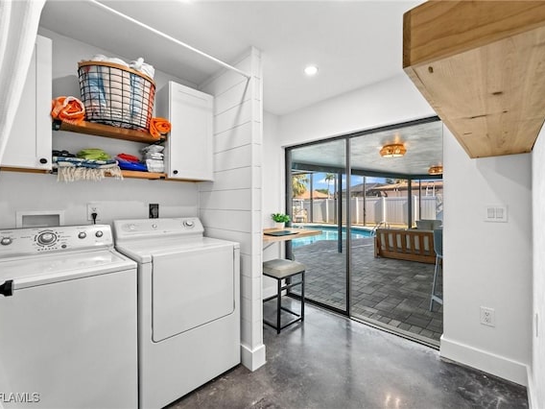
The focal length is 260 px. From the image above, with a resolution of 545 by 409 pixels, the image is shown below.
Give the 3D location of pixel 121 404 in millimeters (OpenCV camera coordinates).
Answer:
(-865, 1150, 1504)

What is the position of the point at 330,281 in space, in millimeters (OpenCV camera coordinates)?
(889, 1171, 3866)

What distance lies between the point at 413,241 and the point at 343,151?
273 centimetres

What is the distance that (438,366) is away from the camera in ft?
6.50

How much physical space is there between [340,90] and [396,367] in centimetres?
266

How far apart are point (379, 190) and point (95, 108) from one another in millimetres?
3599

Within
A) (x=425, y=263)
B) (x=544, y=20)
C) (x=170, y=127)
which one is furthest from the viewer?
(x=425, y=263)

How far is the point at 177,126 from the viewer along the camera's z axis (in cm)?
218

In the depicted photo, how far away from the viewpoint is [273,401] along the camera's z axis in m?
1.69

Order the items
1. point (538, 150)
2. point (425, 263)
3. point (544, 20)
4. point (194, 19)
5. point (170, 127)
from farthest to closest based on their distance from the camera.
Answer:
point (425, 263) → point (170, 127) → point (194, 19) → point (538, 150) → point (544, 20)

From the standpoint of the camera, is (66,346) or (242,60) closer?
(66,346)

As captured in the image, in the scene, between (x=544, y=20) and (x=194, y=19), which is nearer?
(x=544, y=20)

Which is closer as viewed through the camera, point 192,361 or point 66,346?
point 66,346

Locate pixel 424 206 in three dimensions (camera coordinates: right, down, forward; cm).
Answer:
(204, 3, 337)

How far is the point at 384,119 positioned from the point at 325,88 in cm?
72

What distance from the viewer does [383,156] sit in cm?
374

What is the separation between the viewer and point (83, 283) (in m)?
1.38

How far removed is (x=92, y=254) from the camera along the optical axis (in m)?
1.78

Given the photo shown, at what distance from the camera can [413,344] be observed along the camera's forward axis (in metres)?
2.31

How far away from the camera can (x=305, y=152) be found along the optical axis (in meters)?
3.64

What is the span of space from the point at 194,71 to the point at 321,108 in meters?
1.49

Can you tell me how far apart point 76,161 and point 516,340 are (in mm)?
3298

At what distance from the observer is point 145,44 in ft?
6.75
